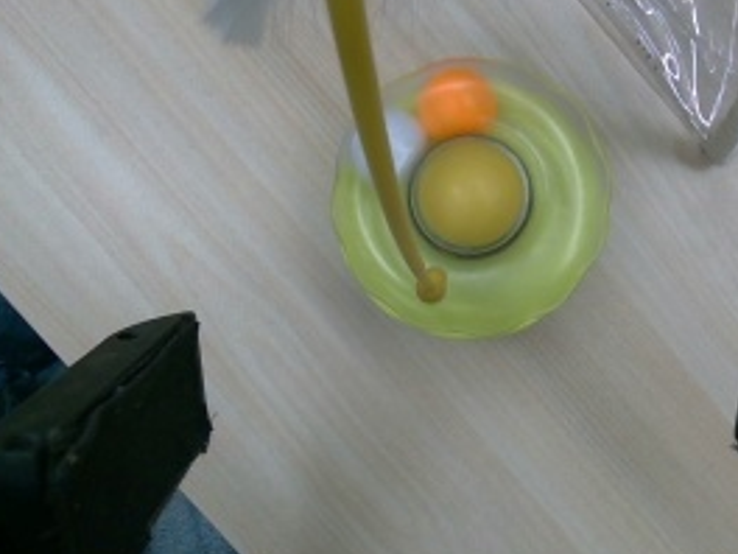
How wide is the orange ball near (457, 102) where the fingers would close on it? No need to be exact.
2 centimeters
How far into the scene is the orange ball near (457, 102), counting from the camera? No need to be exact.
18 centimeters
